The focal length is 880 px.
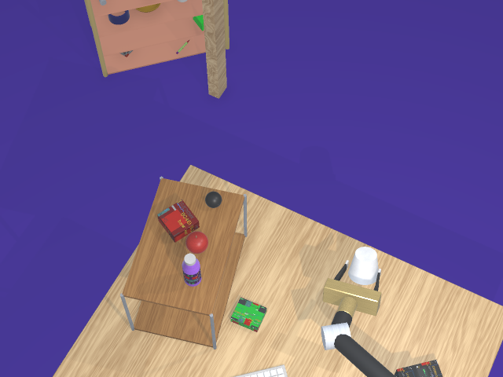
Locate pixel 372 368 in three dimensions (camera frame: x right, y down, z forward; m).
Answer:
(0.294, 0.436, 2.126)

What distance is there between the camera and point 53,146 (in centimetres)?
388.7

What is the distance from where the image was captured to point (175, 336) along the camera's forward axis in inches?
101.24

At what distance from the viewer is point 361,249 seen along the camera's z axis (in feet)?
8.060

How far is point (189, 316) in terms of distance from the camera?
2603 mm

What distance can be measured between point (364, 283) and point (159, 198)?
0.627 metres

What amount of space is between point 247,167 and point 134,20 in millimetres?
824

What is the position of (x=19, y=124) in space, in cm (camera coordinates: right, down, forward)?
(-104.2, -28.7, 394.5)

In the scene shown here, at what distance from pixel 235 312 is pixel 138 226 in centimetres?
119.7

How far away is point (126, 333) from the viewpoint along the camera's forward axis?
2.587 m

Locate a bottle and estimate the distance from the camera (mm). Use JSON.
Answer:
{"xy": [191, 270], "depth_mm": 2299}

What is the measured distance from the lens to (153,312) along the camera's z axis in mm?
2608

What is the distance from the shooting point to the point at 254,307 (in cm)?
259.8

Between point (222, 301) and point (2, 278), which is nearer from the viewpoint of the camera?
point (222, 301)

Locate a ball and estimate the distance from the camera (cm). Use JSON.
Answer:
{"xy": [213, 199], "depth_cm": 246.4}

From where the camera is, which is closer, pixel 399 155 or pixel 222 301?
pixel 222 301

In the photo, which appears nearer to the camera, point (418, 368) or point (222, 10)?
point (418, 368)

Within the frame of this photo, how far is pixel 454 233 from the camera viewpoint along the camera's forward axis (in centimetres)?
367.1

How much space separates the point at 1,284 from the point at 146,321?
1.191 meters
